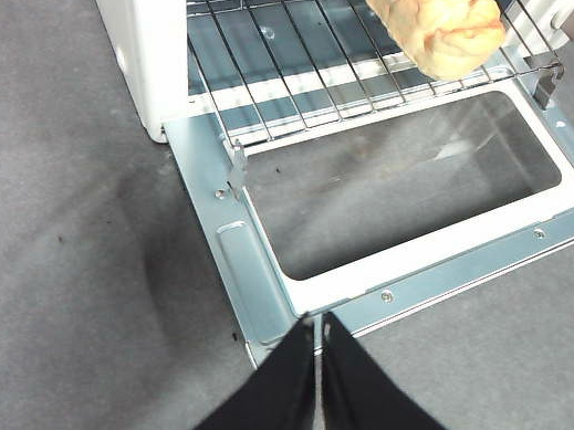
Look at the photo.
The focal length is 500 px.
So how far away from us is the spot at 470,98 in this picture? 43.0 cm.
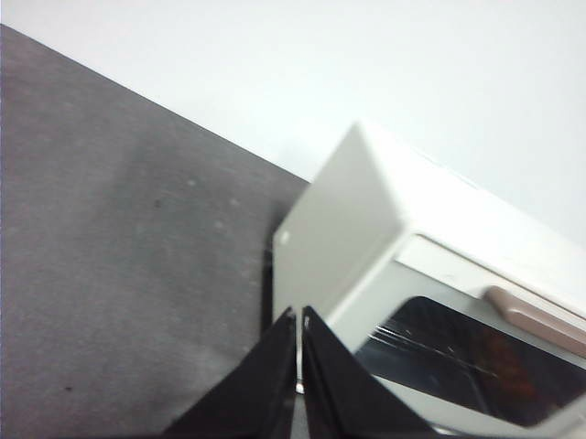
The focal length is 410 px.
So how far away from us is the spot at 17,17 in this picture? 61.7 cm.
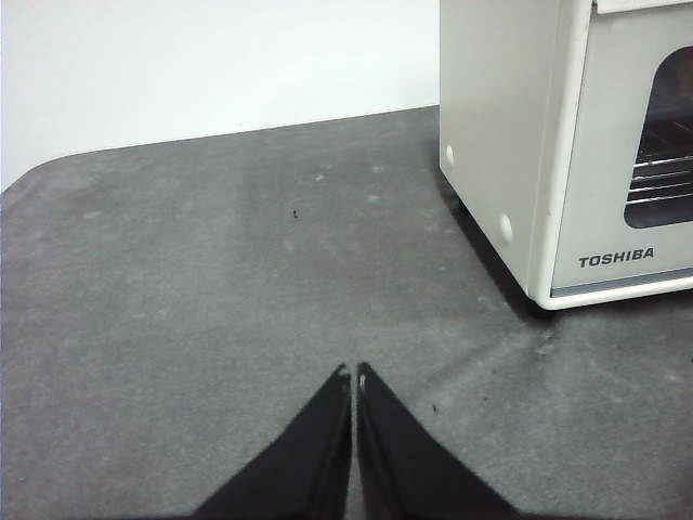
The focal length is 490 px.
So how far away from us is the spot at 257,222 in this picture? 46.2 cm.
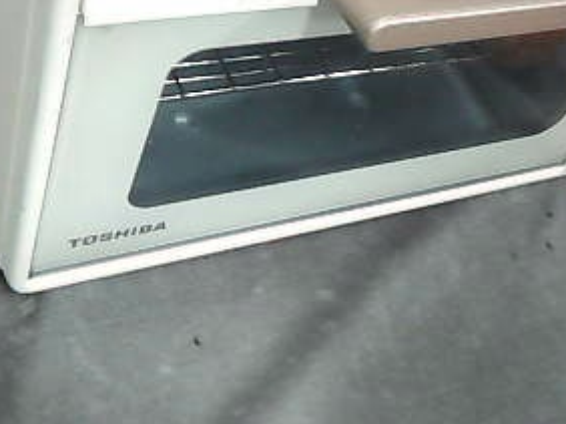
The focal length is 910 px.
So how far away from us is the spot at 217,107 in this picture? 44.4 cm.
